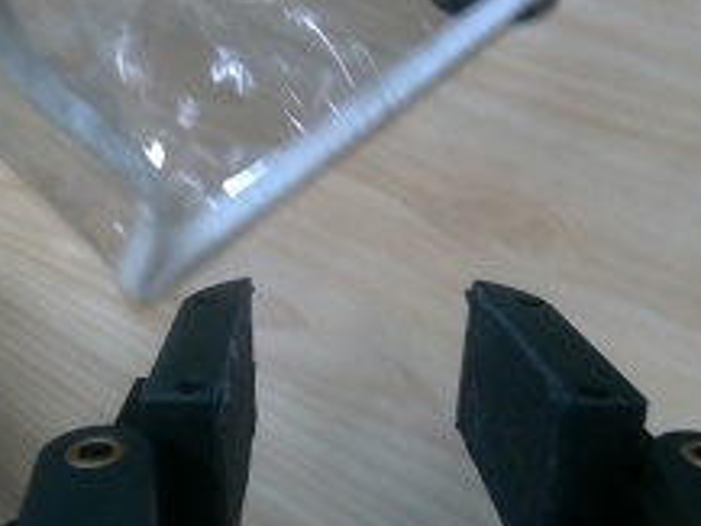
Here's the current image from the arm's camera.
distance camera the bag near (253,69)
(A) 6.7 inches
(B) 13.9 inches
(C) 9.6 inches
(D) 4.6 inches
(C)
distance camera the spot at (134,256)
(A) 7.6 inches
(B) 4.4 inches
(A)
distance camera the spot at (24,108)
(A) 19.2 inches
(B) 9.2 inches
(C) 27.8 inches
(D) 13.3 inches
(B)
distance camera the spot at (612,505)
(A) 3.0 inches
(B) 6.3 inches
(A)
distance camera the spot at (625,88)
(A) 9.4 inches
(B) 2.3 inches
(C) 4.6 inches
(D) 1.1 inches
(A)
